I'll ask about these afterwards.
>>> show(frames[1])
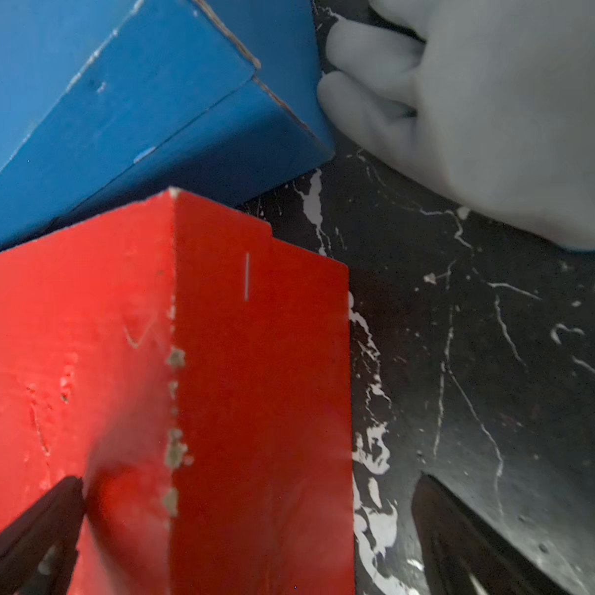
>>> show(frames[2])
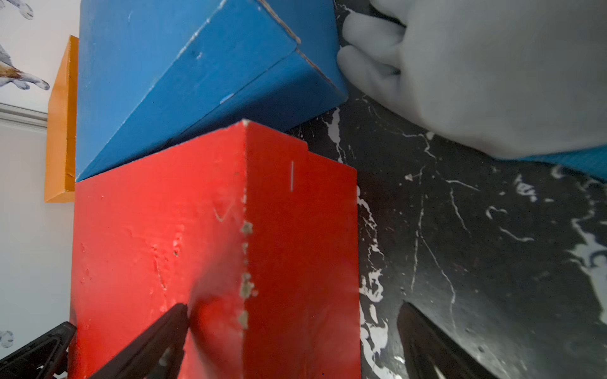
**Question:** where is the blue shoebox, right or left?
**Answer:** left

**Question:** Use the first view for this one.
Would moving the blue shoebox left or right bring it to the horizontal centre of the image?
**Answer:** right

